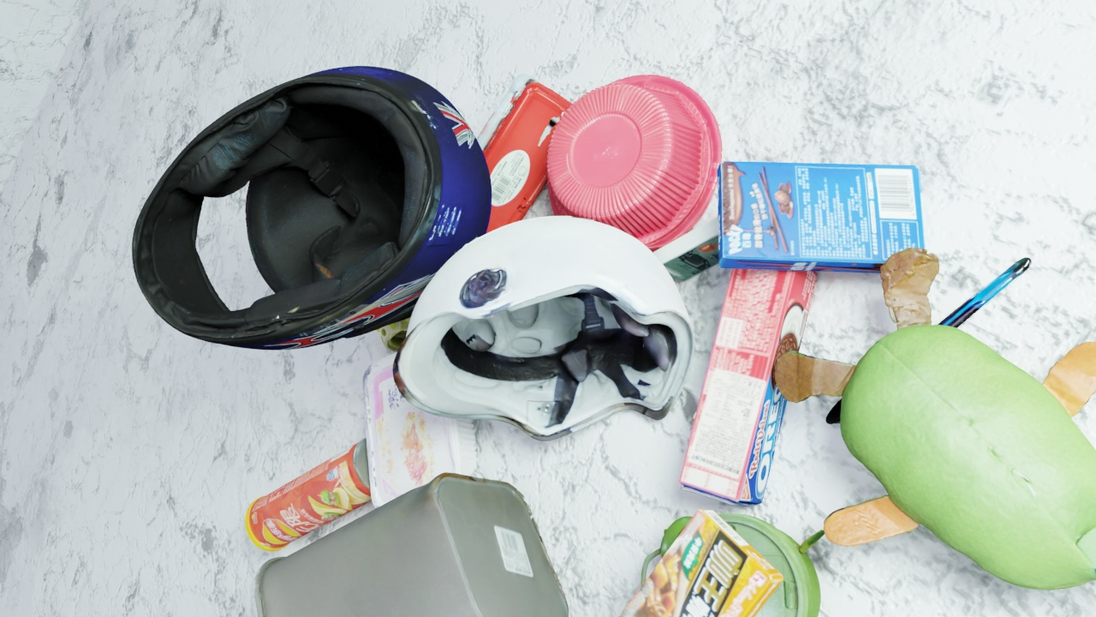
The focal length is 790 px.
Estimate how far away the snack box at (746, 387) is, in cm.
65.9
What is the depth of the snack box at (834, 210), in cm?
62.4
